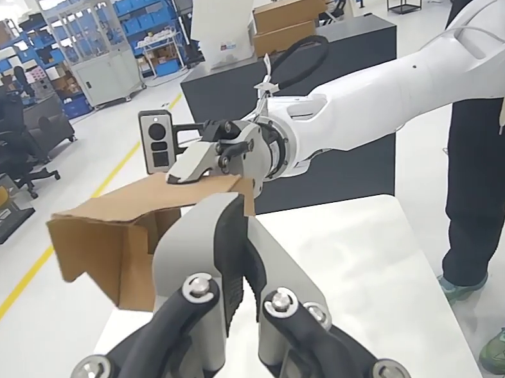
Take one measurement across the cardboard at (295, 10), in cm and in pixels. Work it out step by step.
Actual span ≈ 22.9 cm
Edges: (255, 21), (324, 3)
Apparent span = √((324 - 255)² + (21 - 3)²) = 71 px
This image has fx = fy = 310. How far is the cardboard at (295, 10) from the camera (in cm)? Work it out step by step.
Distance from the camera = focal length × actual span / apparent span = 310 × 22.9 / 71 = 100.0 cm
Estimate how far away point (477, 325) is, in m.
1.038
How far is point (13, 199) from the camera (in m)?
2.865
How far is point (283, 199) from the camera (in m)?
1.332
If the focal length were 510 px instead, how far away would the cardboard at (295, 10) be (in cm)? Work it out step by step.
Distance from the camera = focal length × actual span / apparent span = 510 × 22.9 / 71 = 164.5 cm
